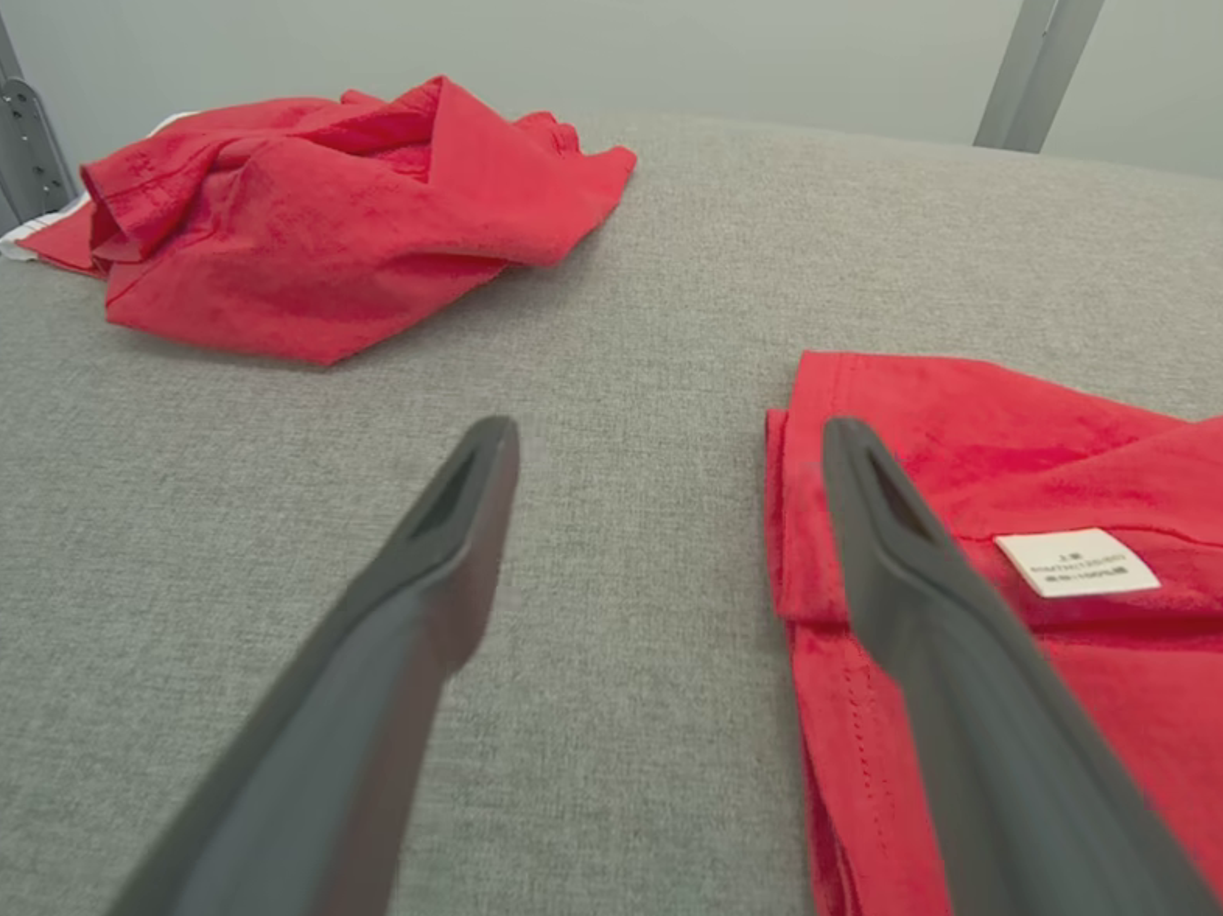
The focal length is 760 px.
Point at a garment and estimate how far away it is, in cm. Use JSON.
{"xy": [296, 220], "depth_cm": 22.2}
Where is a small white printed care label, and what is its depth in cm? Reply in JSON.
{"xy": [1077, 562], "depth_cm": 17.7}
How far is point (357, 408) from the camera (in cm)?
23.5
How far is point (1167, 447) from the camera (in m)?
0.218
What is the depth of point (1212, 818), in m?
0.153
